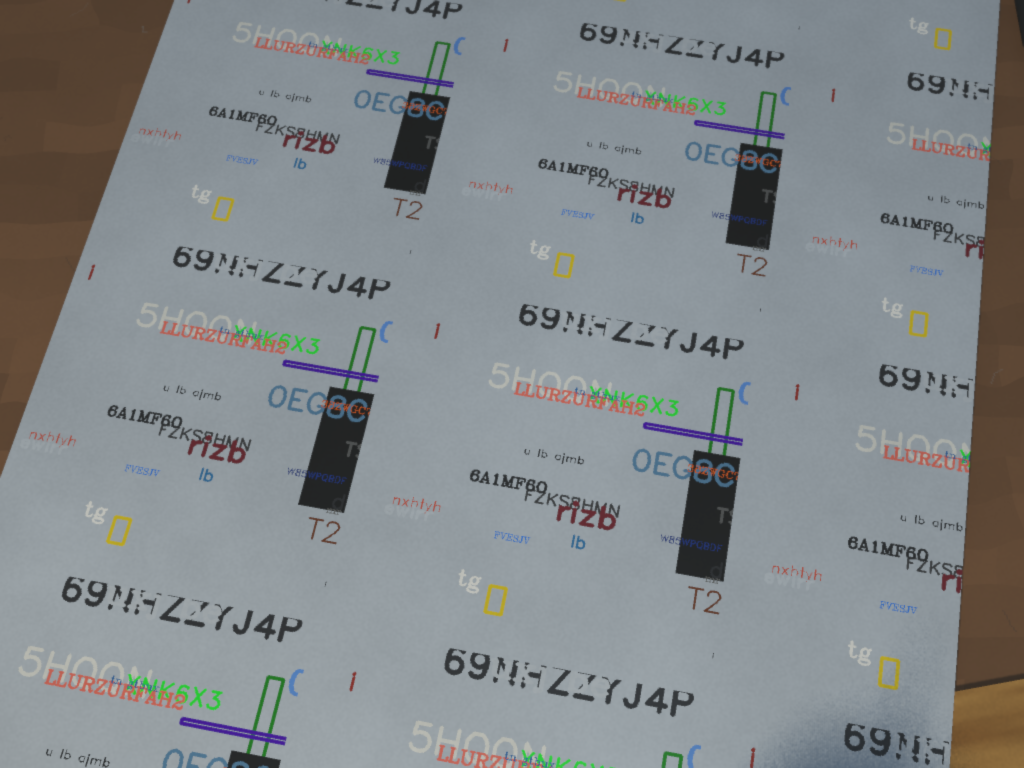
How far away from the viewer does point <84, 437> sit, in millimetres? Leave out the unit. 333
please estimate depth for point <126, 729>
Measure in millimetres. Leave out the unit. 305
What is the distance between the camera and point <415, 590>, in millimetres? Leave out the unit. 317
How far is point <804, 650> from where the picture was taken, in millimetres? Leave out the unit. 312
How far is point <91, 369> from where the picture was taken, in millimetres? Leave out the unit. 340
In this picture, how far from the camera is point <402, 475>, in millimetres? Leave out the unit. 329
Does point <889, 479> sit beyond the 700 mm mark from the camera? no
